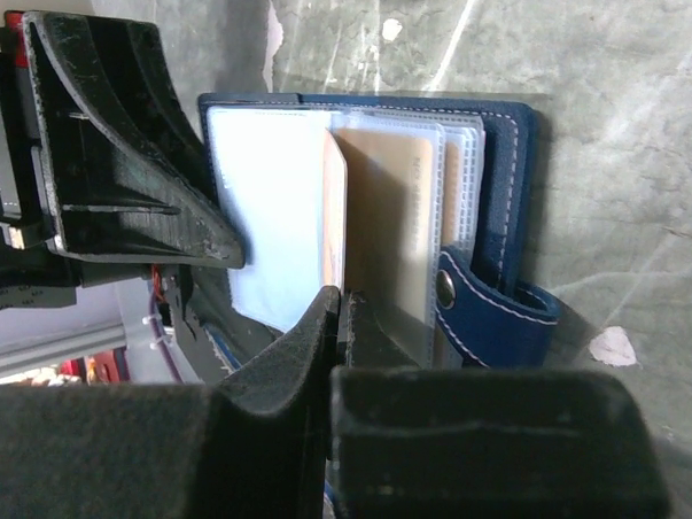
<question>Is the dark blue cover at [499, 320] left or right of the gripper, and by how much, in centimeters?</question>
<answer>right 3.6 cm</answer>
